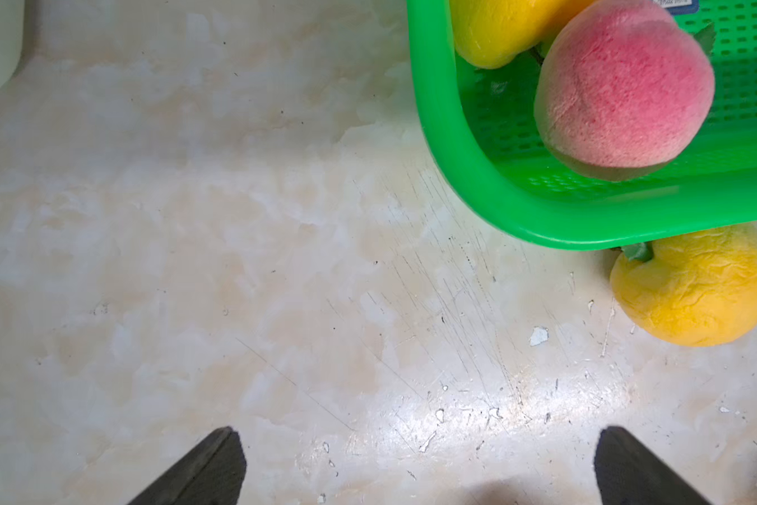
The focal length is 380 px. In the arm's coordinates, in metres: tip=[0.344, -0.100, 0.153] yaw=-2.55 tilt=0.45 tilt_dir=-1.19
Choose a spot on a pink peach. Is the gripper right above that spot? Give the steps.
Pink peach: at (628, 84)
Where the gripper would land: (391, 320)
Gap right in the image ≈ 0.088 m
Gap up in the image ≈ 0.105 m
Image right, in the arm's axes = (cos(yaw), sin(yaw)) = (cos(-2.55), sin(-2.55)) = (-0.830, -0.558)
Image up, in the arm's axes = (-sin(yaw), cos(yaw)) = (0.558, -0.830)
Move = gap right * image right + gap up * image up = 0.088 * (-0.830, -0.558) + 0.105 * (0.558, -0.830) = (-0.014, -0.136) m
Target = tip + move = (0.344, -0.100) + (-0.014, -0.136) = (0.330, -0.236) m
Distance to move = sqrt((-0.014)^2 + (-0.136)^2) = 0.137 m
Lined up (within 0.02 m)? 0.137 >= 0.02, so no
